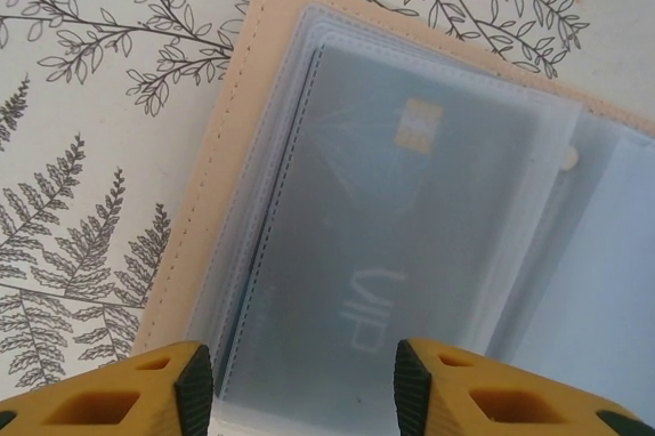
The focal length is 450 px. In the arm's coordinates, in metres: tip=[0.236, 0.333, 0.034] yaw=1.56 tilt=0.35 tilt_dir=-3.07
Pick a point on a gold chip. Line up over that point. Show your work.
Gold chip: pixel (419, 126)
Where the gripper would land: (305, 335)
Gap right in the picture ≈ 0.025 m
Gap up in the picture ≈ 0.049 m
Picture right, in the arm's axes = (cos(yaw), sin(yaw)) = (cos(1.56), sin(1.56)) = (0.011, 1.000)
Picture up, in the arm's axes = (-sin(yaw), cos(yaw)) = (-1.000, 0.011)
Move = gap right * picture right + gap up * picture up = 0.025 * (0.011, 1.000) + 0.049 * (-1.000, 0.011) = (-0.049, 0.026) m
New position = tip + move = (0.236, 0.333) + (-0.049, 0.026) = (0.187, 0.359) m
Length of the move = sqrt((-0.049)^2 + 0.026^2) = 0.055 m
Lined up already (within 0.02 m)? 0.055 >= 0.02, so no
